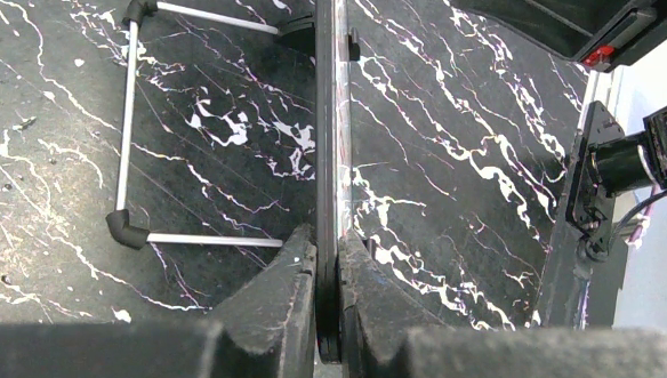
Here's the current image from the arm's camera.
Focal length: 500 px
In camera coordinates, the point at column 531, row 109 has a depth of 0.55 m.
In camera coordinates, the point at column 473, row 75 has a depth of 0.50 m.
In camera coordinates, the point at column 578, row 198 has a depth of 0.54 m.
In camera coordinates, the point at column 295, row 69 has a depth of 0.37 m.
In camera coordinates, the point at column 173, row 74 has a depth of 0.31 m.
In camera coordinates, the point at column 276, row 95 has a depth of 0.35 m.
